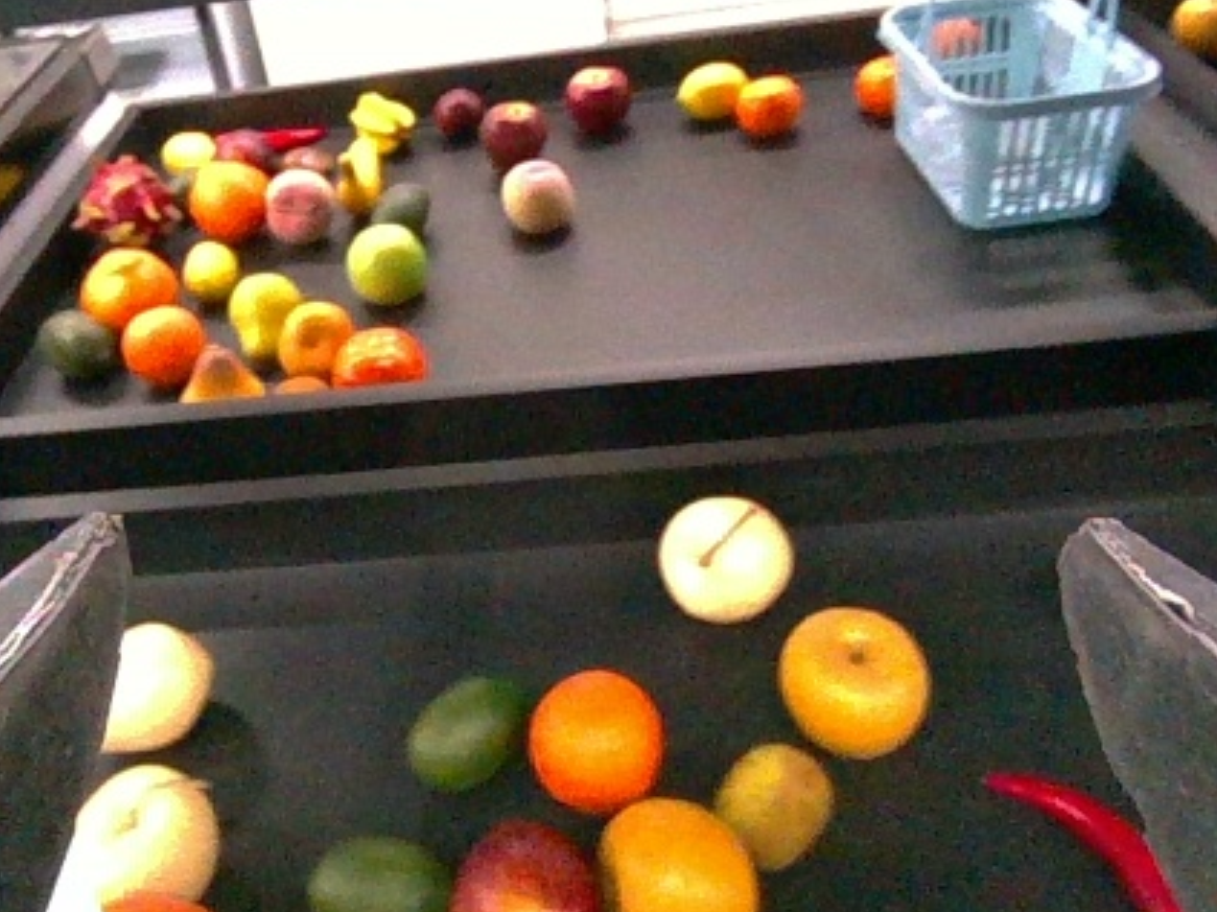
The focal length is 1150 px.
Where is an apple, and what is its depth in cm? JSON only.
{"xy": [527, 901], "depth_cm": 60.3}
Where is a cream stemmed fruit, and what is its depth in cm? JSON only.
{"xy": [726, 559], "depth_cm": 81.2}
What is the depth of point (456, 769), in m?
0.726
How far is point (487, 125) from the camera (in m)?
1.764
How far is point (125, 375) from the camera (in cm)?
125.2
